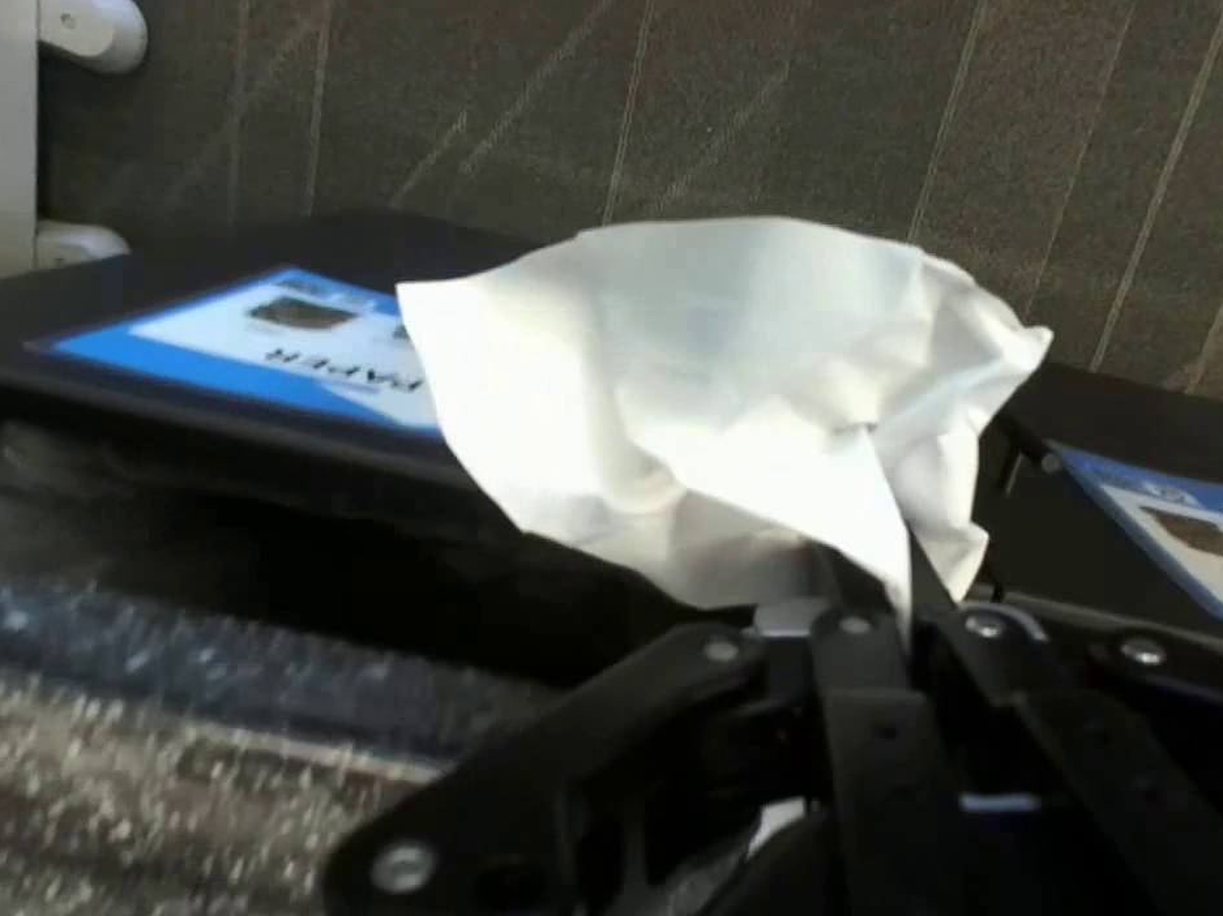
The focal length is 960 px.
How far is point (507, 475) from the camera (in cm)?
15.7
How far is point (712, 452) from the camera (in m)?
0.151
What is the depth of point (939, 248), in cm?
99.2
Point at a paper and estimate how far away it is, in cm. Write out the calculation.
Pixel: (701, 381)
Edge pixels: (427, 387), (981, 433)
Apparent span = √((981 − 427)² + (433 − 387)²) = 556 px
Physical span ≈ 9.0 cm
Depth = focal length × physical span ÷ apparent span = 960 × 9.0 ÷ 556 = 15.5 cm
